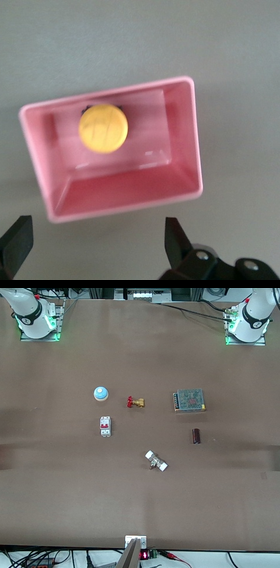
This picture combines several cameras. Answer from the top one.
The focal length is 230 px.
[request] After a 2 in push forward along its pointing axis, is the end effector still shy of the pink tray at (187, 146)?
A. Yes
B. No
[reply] A. Yes
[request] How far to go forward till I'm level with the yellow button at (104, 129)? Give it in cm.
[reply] 2.0 cm
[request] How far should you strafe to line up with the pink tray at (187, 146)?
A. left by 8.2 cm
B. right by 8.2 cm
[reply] B. right by 8.2 cm
